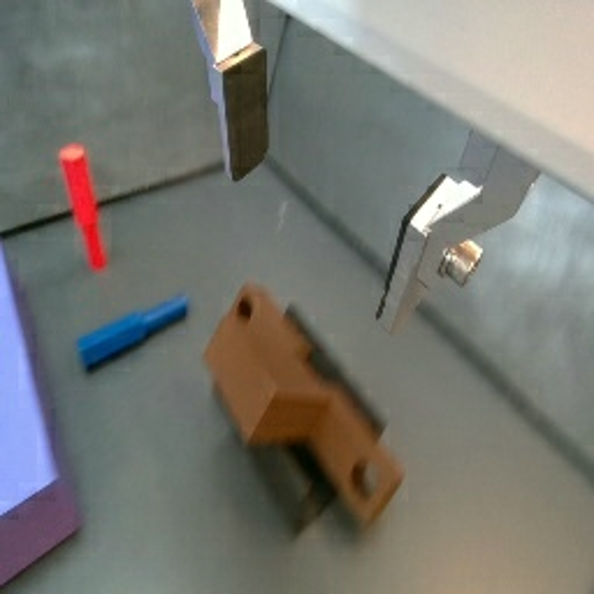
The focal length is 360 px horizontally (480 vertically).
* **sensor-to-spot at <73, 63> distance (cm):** 45
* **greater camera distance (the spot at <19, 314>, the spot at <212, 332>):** spot at <212, 332>
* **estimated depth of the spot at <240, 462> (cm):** 29
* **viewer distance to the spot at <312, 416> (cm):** 26
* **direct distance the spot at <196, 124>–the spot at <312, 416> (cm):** 41
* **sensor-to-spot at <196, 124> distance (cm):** 53
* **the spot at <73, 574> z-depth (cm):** 23
